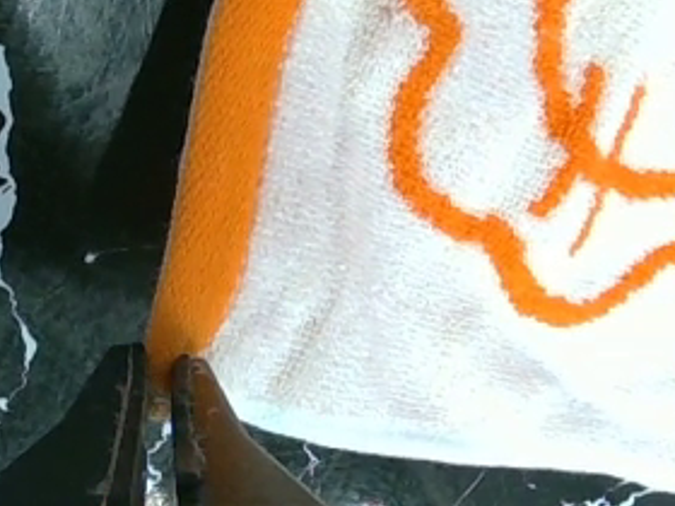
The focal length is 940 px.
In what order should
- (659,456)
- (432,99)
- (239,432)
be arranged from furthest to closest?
(659,456) > (432,99) > (239,432)

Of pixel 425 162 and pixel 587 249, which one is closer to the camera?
pixel 425 162

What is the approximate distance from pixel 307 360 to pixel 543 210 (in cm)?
5.6

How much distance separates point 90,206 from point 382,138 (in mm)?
53

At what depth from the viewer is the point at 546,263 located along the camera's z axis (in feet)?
0.67

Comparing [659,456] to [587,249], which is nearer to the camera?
[587,249]

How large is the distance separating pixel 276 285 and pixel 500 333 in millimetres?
56

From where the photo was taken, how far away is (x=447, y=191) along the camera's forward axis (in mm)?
184

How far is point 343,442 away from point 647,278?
7.8 centimetres

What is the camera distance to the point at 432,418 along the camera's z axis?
211 millimetres

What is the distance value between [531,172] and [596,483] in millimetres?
108

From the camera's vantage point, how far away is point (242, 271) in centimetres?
17.1

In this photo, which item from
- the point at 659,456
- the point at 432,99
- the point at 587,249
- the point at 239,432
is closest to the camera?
the point at 239,432

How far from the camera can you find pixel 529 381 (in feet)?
0.72

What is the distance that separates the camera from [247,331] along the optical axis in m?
0.18

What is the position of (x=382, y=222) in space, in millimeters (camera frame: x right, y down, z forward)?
(8, -6, 181)

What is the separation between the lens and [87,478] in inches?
3.75

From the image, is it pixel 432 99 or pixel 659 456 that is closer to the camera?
pixel 432 99

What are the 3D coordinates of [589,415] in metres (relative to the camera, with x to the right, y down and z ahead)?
(0.059, 0.039, 0.236)

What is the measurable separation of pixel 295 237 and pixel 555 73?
0.06m

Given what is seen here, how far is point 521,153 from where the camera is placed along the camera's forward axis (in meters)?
0.19

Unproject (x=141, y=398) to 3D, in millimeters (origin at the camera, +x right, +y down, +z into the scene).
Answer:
(-28, 21, 132)

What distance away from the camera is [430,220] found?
0.608 ft
